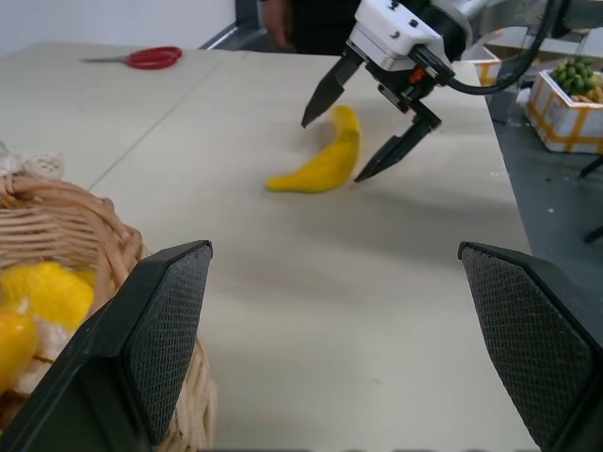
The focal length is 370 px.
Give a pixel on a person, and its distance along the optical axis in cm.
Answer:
(291,18), 86.0 cm

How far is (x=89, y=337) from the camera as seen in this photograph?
0.06 metres

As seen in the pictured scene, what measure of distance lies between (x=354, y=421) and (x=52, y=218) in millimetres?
187

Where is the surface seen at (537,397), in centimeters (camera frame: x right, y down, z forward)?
(4.4, 3.2, 6.9)

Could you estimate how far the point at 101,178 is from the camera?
14.33 inches

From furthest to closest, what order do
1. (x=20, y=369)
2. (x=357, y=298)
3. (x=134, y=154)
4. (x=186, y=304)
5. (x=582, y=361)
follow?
(x=134, y=154) > (x=357, y=298) > (x=20, y=369) > (x=186, y=304) > (x=582, y=361)

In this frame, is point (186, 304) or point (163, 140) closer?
point (186, 304)

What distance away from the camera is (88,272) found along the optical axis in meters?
0.20

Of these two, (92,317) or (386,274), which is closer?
(92,317)

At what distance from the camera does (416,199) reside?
32.6 centimetres

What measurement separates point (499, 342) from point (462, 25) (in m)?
0.28

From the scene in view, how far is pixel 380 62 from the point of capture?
25.8 cm

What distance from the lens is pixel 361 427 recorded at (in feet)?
0.61

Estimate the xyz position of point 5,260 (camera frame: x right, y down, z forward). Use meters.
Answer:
(-0.171, 0.019, 0.211)

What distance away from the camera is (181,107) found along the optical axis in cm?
48.2

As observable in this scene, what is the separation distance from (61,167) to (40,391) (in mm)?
177

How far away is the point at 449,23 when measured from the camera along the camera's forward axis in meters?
0.28

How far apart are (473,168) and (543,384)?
33.2cm
